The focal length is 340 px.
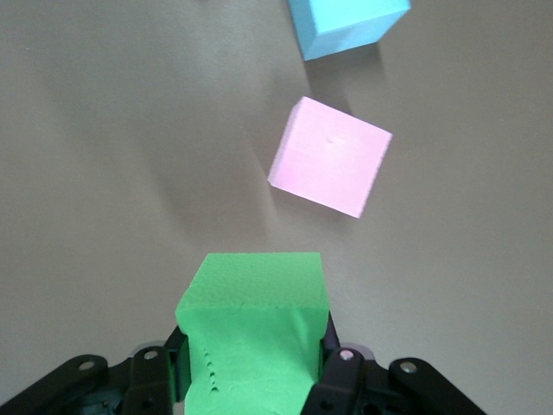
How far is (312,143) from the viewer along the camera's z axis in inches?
8.43

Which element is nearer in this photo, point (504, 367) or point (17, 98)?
point (17, 98)

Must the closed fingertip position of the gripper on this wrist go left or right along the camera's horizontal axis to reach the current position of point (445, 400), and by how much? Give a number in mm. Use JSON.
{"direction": "right", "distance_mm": 56}

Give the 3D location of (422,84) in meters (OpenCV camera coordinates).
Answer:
(0.117, -0.103, 0.271)

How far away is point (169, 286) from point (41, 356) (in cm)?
12.7

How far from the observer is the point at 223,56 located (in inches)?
10.12

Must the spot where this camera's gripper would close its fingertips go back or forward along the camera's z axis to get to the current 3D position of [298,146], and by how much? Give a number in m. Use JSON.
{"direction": "forward", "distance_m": 0.049}

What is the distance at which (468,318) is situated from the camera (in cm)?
30.8

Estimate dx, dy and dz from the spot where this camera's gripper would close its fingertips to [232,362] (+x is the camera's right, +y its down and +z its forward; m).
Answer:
(-0.008, -0.002, -0.031)

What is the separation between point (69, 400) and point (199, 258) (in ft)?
0.619

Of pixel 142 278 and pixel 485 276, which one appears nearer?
pixel 142 278

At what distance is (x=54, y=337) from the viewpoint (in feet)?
0.929

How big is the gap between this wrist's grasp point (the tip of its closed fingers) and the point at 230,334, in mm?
38

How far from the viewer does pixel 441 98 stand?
0.274m

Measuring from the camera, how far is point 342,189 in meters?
0.220

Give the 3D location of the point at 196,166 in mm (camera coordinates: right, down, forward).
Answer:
(-66, -36, 269)

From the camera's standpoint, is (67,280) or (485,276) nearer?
(67,280)

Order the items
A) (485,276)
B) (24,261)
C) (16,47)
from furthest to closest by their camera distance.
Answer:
(485,276) > (24,261) > (16,47)

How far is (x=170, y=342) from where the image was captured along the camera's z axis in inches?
4.94

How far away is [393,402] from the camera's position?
4.04 inches

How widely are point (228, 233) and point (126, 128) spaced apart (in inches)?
4.52

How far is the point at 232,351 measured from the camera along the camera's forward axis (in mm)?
132

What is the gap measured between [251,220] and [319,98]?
11.4cm

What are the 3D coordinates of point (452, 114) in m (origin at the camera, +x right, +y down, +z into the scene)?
(0.144, -0.080, 0.277)

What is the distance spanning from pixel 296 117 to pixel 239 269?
104 mm

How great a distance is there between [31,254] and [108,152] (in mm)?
106

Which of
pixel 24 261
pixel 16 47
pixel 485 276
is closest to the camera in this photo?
pixel 16 47
